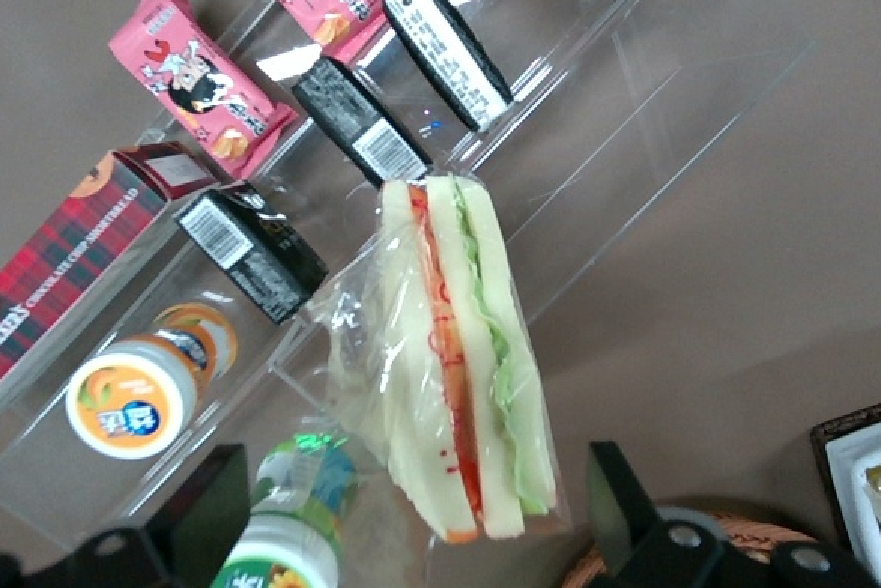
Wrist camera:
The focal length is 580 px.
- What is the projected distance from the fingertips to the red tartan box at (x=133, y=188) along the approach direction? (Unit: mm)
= 161
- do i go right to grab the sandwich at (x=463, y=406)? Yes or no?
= Yes.
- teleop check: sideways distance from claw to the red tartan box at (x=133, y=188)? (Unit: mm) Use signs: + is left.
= 165
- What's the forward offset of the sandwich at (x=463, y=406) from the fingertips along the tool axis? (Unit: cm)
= 5.3
